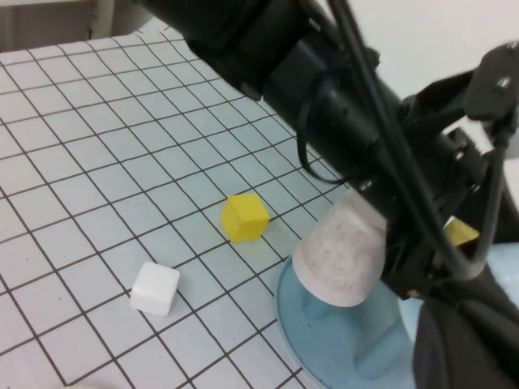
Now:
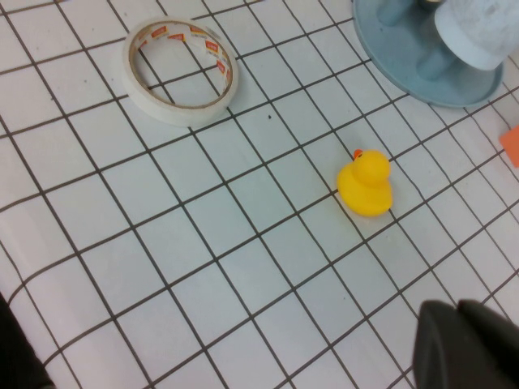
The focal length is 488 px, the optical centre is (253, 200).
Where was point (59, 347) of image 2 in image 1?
out of view
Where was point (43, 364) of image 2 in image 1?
out of view
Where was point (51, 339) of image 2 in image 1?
out of view
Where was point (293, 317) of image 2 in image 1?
out of view
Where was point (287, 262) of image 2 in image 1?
out of view
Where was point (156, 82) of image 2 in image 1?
out of view
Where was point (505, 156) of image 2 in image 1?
out of view
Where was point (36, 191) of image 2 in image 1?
out of view
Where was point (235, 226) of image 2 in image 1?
out of view
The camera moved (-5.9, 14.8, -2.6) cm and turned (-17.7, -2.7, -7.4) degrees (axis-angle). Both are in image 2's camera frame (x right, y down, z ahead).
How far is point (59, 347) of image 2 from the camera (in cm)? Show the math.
In image 1: out of view, so can't triangulate
Estimated depth ≈ 29.1 cm
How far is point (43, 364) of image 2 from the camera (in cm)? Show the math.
In image 1: out of view, so can't triangulate
Estimated depth ≈ 28.6 cm
